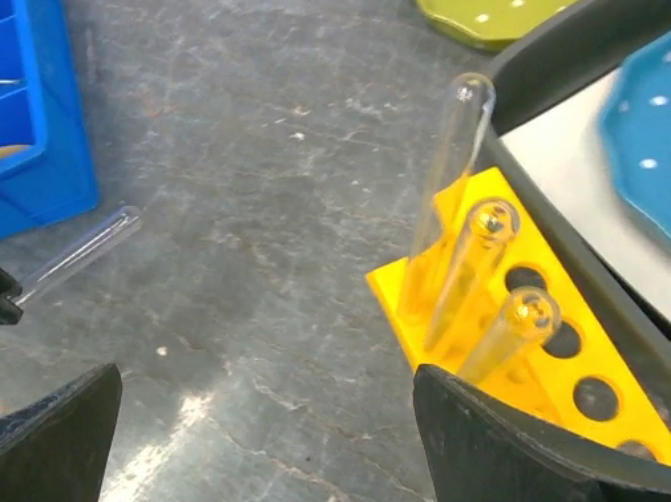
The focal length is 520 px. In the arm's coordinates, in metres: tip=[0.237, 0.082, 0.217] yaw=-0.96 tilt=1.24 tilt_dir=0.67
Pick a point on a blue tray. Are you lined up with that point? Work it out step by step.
Blue tray: at (40, 186)
Where the gripper would land if lowered straight down: (319, 452)
Gap right in the image ≈ -0.197 m
Gap up in the image ≈ 0.191 m
Image right, in the arm's axes = (cos(yaw), sin(yaw)) = (cos(-0.96), sin(-0.96)) = (0.574, -0.819)
Image up, in the arm's axes = (-sin(yaw), cos(yaw)) = (0.819, 0.574)
Move = gap right × image right + gap up × image up = -0.197 × (0.574, -0.819) + 0.191 × (0.819, 0.574) = (0.043, 0.271) m
Target = tip + move = (0.237, 0.082) + (0.043, 0.271) = (0.280, 0.353) m
Distance to move = √(0.043² + 0.271²) = 0.274 m
Lined up (within 0.02 m)? 0.274 ≥ 0.02, so no
